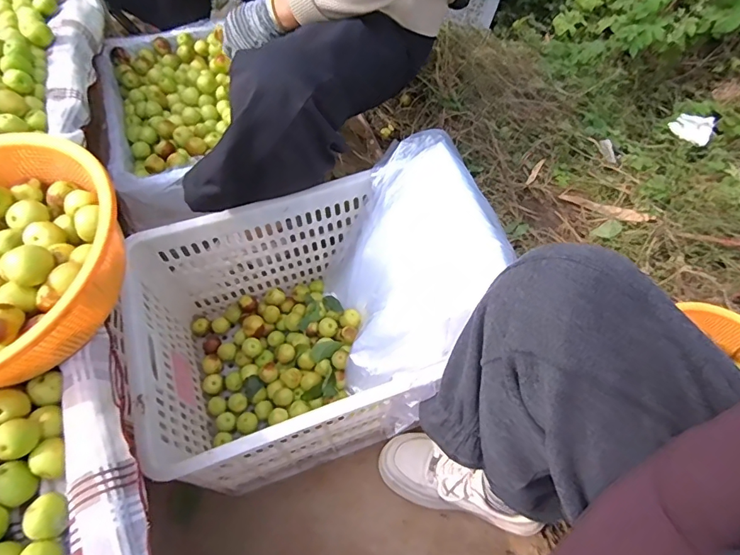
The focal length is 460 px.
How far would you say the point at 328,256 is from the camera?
0.84 m

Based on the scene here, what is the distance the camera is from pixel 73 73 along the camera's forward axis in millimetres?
676

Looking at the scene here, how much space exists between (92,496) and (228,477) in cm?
28.8

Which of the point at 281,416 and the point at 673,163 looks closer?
the point at 281,416

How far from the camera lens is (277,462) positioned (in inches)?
26.72

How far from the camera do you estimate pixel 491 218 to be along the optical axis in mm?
681

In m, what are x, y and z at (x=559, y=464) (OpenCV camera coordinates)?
(0.161, 0.159, 0.389)

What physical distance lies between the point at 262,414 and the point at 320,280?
0.27 m

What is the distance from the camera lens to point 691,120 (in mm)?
1134

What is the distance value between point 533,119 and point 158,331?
903 mm

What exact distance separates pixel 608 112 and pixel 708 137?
25.1cm

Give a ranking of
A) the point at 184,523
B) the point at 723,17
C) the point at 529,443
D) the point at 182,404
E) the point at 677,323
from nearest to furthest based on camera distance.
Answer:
the point at 677,323, the point at 529,443, the point at 182,404, the point at 184,523, the point at 723,17

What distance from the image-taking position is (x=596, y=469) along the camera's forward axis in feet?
1.24

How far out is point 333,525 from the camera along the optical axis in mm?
737

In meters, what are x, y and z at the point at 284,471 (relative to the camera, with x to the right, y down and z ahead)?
(-0.135, 0.305, 0.729)

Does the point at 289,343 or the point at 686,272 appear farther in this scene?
the point at 686,272

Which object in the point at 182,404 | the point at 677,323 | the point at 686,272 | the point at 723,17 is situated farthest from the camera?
the point at 723,17

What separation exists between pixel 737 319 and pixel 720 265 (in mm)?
248

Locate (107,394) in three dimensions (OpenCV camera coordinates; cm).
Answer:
(-24.8, 11.1, 44.1)

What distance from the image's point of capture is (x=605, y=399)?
0.35 m

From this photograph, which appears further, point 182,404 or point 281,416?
point 281,416

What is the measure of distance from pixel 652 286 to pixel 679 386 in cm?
7.6

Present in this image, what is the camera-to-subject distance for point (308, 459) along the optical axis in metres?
0.74
